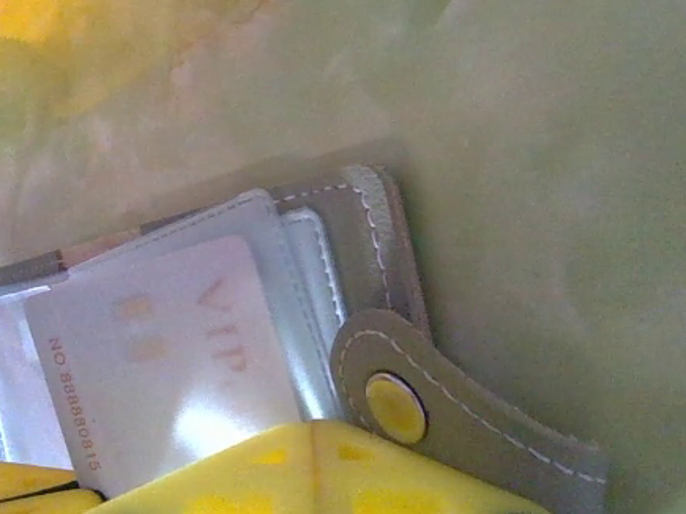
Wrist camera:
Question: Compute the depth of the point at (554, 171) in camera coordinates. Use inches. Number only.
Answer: 2.9

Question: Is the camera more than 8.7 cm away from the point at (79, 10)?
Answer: yes

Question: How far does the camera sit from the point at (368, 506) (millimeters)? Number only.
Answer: 74

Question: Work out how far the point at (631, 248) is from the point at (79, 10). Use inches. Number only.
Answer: 4.9

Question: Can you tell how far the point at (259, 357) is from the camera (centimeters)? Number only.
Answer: 10.0

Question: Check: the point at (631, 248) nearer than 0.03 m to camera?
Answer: no

